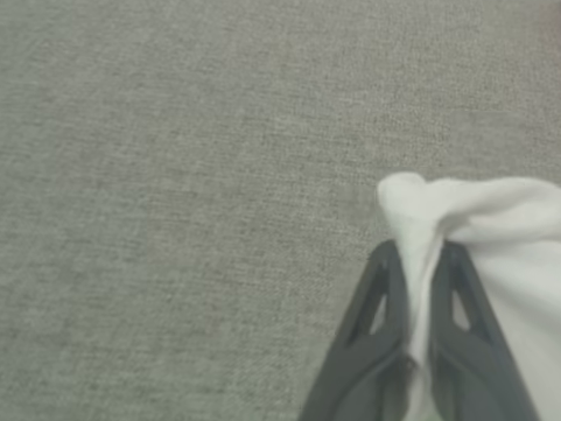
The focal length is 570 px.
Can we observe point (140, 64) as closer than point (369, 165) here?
No

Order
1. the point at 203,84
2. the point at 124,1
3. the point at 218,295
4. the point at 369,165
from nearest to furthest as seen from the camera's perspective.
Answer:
the point at 218,295, the point at 369,165, the point at 203,84, the point at 124,1

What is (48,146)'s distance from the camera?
19.1cm

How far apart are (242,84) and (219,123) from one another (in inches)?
0.89

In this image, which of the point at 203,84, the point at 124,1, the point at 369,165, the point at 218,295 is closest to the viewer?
the point at 218,295

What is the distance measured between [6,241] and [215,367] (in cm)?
6.6

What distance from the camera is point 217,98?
205 mm

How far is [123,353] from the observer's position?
0.14 metres

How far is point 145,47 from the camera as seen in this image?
229mm

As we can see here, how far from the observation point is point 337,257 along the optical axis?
155 mm

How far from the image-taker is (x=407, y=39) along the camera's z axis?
23.4 centimetres

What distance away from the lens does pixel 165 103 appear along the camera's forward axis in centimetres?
20.3

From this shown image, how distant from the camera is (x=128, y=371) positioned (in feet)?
0.46

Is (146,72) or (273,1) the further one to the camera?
(273,1)

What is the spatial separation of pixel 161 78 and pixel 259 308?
102mm

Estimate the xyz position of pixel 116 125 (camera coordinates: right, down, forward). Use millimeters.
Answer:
(-48, -26, 196)

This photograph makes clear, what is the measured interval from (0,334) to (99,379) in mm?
26

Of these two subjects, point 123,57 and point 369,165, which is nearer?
point 369,165

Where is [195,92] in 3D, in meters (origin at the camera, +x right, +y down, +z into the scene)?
(-0.027, -0.040, 0.208)

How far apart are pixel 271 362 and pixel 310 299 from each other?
0.74 inches

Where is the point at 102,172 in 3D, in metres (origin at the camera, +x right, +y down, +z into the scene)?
(-0.049, -0.011, 0.182)

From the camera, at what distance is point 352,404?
0.07 metres

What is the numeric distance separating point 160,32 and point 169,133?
6.3 centimetres
